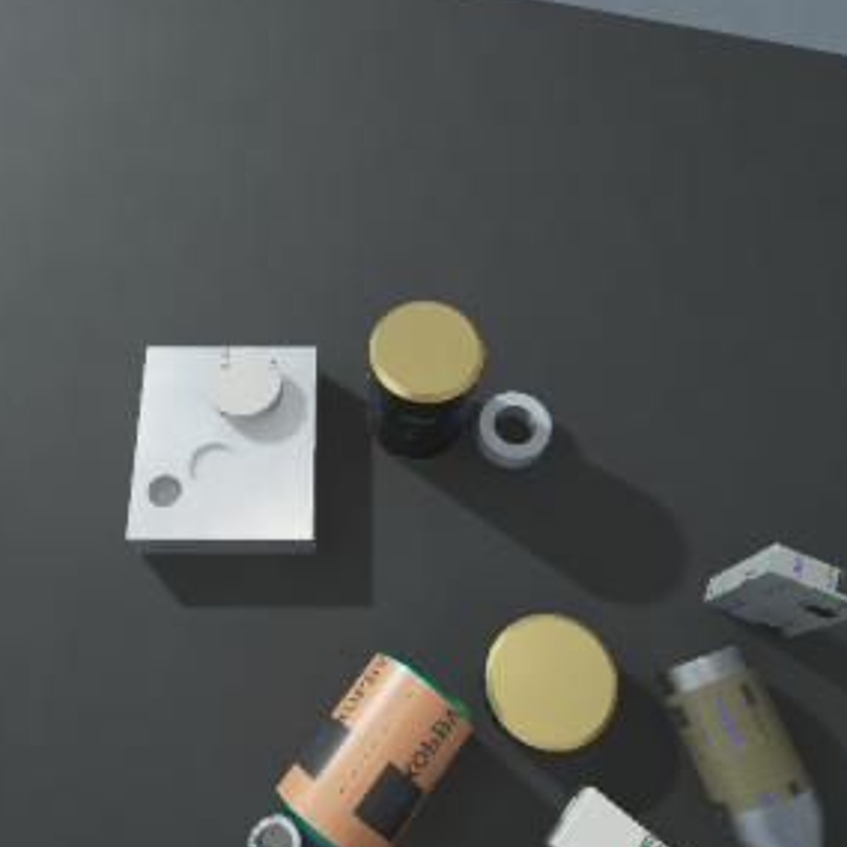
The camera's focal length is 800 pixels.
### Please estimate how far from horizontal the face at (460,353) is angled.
1 degree

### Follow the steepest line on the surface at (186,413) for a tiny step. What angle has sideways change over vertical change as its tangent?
90 degrees

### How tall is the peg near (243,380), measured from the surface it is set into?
1.7 centimeters

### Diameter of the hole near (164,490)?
2.4 centimeters

